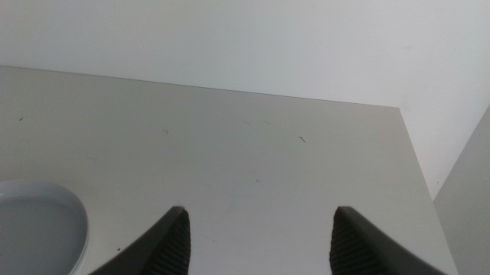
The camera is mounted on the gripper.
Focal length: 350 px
How far are the tips of the gripper jaws from the shallow round white plastic bowl at pixel (43,215)?
(A) 14.7 inches
(B) 25.0 inches

A

